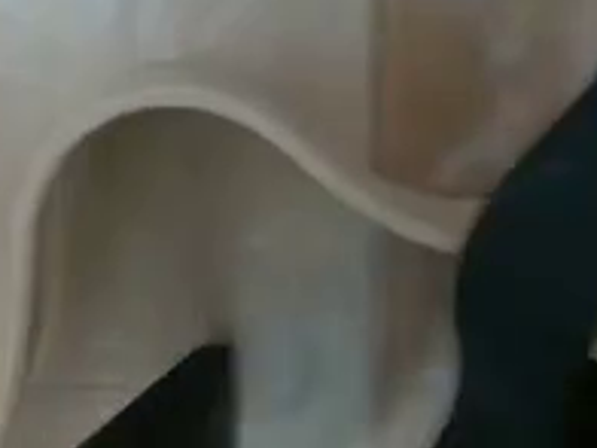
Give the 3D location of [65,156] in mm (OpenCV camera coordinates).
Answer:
(-24, -7, 100)

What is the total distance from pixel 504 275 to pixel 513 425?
0.050 ft

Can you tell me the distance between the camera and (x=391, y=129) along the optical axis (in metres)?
0.103

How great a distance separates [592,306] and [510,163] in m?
0.020

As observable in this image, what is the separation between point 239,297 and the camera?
108 millimetres

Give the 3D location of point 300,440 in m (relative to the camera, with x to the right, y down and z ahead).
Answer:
(0.000, 0.025, 0.115)

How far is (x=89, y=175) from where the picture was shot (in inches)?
4.01

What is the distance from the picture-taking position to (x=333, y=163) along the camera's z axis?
0.099m

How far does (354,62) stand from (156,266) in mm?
30

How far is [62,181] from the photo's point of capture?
0.102 m

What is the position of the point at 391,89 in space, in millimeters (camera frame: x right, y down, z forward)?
(9, -14, 102)

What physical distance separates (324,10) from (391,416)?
0.047 m

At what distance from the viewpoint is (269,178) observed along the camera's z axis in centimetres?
10.4

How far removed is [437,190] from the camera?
10.6 cm

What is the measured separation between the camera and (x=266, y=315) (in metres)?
0.109

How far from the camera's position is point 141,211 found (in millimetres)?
104

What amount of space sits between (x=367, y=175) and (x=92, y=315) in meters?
0.034
